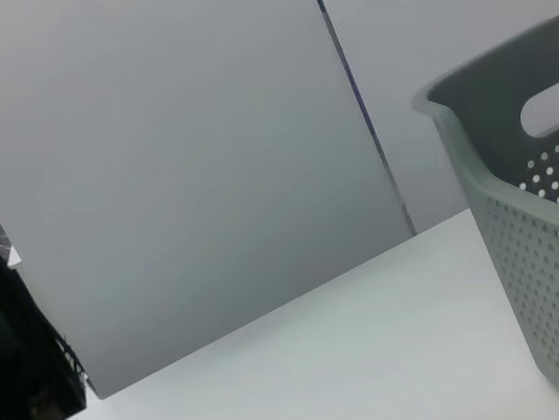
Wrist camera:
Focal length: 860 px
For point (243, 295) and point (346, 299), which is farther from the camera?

point (243, 295)

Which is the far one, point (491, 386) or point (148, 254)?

point (148, 254)

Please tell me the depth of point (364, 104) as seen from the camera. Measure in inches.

36.0 inches

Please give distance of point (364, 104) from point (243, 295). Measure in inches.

9.4 inches

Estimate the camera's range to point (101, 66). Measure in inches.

33.1 inches

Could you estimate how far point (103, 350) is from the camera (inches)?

36.3 inches

